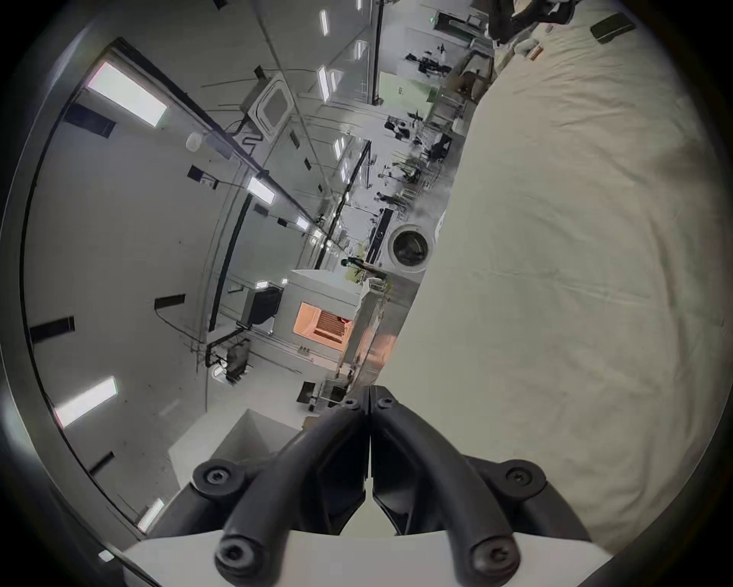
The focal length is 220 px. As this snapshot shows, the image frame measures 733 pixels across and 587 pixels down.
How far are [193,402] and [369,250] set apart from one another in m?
8.94

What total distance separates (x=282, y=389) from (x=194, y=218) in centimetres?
536.1

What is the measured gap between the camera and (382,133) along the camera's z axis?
19.163ft

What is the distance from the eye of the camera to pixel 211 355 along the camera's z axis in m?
4.85

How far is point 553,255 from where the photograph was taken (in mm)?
241

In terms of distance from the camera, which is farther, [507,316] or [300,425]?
[300,425]

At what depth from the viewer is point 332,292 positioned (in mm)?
7008

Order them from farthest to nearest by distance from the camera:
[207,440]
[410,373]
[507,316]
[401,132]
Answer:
1. [401,132]
2. [207,440]
3. [410,373]
4. [507,316]

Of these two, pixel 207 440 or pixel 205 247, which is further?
pixel 205 247

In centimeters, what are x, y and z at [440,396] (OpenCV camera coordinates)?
(16.0, 22.4, 41.8)

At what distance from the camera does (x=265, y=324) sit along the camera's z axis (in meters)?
7.08

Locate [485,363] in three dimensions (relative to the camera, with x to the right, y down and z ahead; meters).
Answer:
(0.205, 0.122, 0.328)

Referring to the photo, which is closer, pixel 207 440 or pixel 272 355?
pixel 207 440

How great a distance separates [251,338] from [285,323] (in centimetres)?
125.8

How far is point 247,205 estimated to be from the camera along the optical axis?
159.84 inches

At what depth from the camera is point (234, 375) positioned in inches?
213.82

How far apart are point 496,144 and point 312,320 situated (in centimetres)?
731.0

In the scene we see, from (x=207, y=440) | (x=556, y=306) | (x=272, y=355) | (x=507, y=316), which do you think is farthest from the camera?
(x=272, y=355)

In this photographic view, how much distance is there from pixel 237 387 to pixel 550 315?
662.8 cm

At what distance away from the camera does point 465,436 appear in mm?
283

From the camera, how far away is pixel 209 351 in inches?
168.78

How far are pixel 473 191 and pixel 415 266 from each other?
1.42 m

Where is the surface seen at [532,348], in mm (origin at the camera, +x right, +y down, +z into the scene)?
(229, 76, 236)
